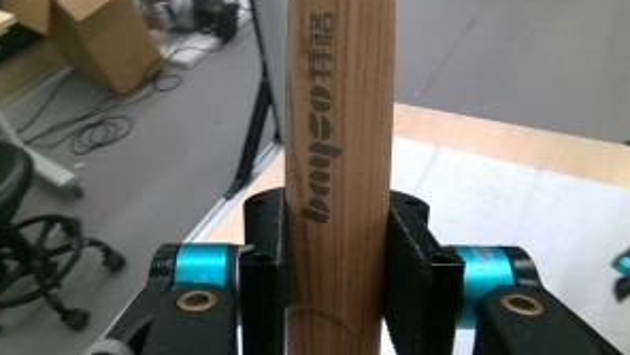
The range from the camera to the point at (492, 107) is 172.8 centimetres.
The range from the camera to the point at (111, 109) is 204.9 centimetres.
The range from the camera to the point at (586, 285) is 46.0 centimetres.
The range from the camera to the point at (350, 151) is 8.2 centimetres.
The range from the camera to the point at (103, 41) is 191.9 centimetres.
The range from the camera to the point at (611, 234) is 50.1 centimetres.
